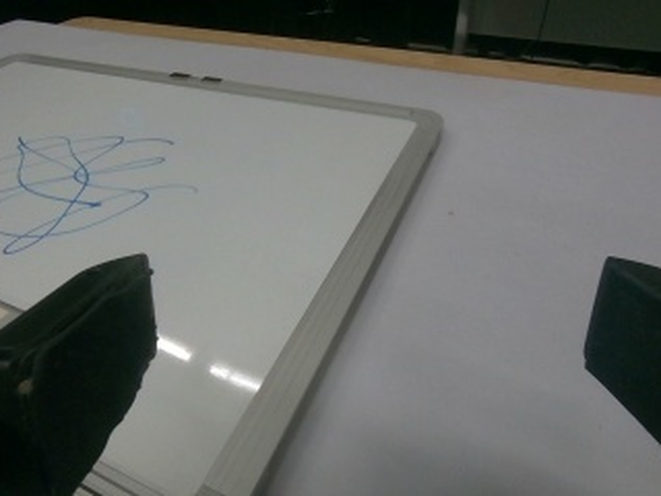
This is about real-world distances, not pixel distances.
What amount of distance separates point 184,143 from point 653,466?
302 millimetres

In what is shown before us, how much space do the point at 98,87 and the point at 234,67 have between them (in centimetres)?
12.2

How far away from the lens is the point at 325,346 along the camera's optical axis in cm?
18.3

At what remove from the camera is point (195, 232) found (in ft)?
0.793

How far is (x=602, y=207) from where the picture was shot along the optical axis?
9.93 inches

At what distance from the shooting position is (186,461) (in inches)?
6.07

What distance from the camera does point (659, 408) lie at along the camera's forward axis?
73mm

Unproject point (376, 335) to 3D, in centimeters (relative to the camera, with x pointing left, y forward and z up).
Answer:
(-2.0, 19.2, -3.7)

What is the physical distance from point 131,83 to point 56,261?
0.224 m

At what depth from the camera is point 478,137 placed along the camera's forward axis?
312mm

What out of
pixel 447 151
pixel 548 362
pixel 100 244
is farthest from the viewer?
pixel 447 151

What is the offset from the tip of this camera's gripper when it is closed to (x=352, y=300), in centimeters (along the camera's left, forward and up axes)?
(-0.3, 8.9, -1.7)

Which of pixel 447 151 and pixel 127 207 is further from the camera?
pixel 447 151

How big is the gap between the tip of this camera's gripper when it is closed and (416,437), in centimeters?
8.1

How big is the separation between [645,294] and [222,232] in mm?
200

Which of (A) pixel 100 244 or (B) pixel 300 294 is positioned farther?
(A) pixel 100 244

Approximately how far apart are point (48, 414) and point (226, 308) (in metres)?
0.147

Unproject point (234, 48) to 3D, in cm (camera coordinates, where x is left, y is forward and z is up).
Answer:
(10.1, 46.7, 20.9)

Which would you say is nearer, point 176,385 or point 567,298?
point 176,385

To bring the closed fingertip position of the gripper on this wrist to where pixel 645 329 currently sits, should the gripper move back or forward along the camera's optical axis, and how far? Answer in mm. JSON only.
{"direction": "back", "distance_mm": 38}

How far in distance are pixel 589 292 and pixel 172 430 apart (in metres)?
0.188

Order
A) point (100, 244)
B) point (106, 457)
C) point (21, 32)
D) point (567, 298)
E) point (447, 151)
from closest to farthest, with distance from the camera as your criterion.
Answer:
point (106, 457)
point (567, 298)
point (100, 244)
point (447, 151)
point (21, 32)

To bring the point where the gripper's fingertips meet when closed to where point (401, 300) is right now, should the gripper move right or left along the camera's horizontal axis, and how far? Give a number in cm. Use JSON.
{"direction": "right", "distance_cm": 2.5}

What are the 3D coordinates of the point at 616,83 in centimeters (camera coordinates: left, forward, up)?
(-25.9, 40.7, 14.9)

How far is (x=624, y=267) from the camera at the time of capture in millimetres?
80

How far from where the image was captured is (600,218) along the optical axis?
0.805ft

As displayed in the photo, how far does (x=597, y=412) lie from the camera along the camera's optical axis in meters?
0.164
